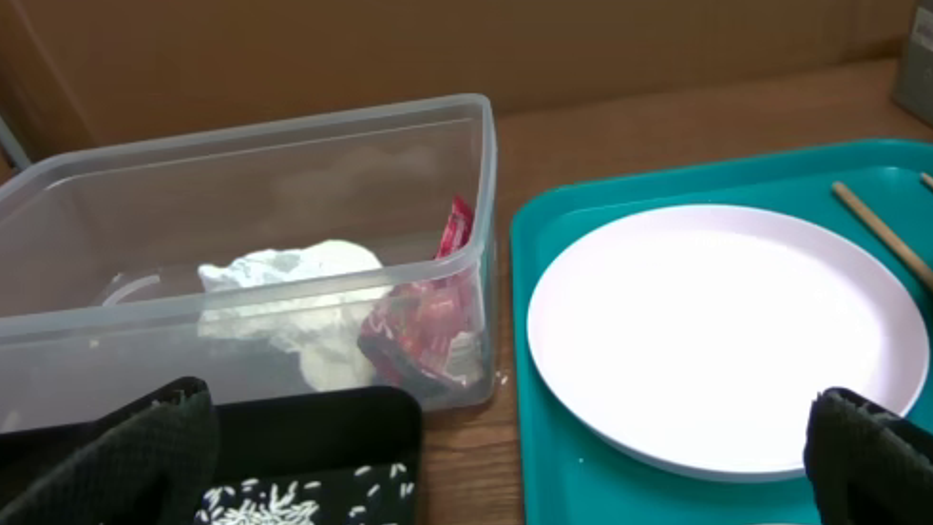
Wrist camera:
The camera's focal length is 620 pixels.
Prompt: Could you tell me whether the white plate located at <713, 309> would fit into a gap 40 cm wide?
Response: Yep

Prompt: Camera-to-white plate located at <713, 309> range? (Unit: cm)
Response: 33.1

